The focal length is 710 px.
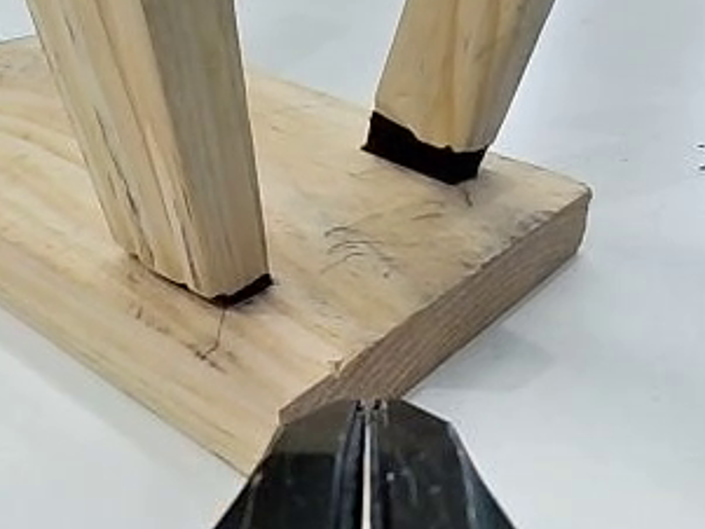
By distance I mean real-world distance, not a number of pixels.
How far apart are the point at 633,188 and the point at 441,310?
154 mm

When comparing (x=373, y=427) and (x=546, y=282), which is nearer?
(x=373, y=427)

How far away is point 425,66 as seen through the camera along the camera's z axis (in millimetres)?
200

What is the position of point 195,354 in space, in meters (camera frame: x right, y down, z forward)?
(-0.032, 0.018, 0.144)

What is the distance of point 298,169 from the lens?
8.18 inches

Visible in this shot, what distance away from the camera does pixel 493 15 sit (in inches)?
7.18

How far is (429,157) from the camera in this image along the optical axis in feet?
0.683

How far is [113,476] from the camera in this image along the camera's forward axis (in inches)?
5.96

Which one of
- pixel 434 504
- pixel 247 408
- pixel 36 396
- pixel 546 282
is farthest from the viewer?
pixel 546 282

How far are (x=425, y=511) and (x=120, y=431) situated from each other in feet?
0.375

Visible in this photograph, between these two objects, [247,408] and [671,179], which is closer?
[247,408]

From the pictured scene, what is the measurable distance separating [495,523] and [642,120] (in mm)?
314

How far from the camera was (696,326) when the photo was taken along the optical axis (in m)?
0.205

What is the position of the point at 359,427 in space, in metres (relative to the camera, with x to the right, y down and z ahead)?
(0.001, 0.020, 0.085)

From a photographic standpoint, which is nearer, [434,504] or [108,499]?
[434,504]

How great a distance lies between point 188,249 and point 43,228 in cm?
6.3

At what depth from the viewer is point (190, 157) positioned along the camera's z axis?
0.430 feet

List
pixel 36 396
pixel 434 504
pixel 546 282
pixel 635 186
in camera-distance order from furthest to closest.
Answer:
pixel 635 186 > pixel 546 282 > pixel 36 396 > pixel 434 504

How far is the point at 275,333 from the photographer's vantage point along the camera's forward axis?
0.146m

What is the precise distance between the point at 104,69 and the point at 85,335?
72mm

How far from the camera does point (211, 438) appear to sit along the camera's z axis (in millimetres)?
154

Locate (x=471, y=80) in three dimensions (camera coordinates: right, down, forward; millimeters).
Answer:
(31, -47, 194)

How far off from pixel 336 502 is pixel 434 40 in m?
0.151
